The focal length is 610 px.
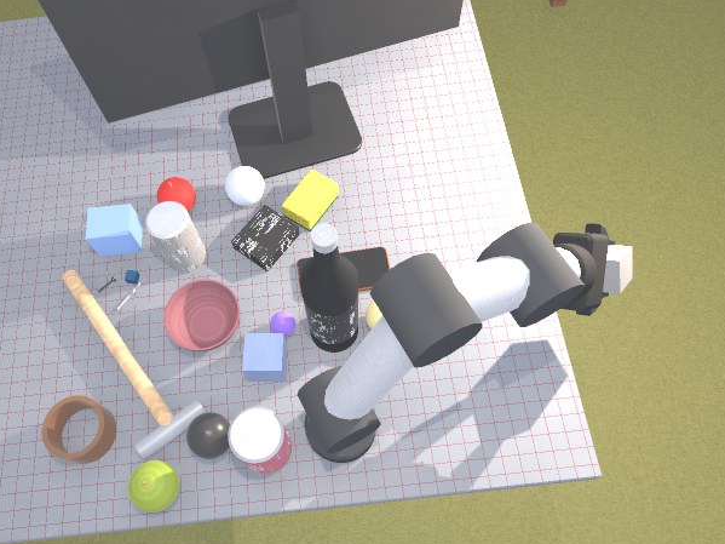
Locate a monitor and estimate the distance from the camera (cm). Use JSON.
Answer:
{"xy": [242, 24], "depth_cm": 88.1}

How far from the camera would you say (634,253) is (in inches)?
81.25

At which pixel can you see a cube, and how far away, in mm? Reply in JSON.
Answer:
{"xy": [265, 358], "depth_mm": 871}

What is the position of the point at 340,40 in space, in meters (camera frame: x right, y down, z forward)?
(-0.036, -0.361, 0.971)

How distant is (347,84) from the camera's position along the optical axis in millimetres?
1171

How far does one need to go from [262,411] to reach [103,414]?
0.815 ft

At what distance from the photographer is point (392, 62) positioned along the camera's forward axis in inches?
47.03

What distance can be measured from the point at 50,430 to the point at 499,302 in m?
0.659

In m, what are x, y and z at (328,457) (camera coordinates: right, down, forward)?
(-0.048, 0.259, 0.835)

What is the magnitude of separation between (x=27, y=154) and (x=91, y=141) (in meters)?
0.121

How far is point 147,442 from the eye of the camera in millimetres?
845

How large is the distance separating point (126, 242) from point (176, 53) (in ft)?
1.012

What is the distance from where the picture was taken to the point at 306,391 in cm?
76.2

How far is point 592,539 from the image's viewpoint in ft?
5.496

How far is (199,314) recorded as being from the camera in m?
0.958

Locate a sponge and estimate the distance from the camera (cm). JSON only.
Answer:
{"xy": [310, 200], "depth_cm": 101.3}

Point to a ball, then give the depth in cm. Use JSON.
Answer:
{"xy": [245, 185], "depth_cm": 99.9}

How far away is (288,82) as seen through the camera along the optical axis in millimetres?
973
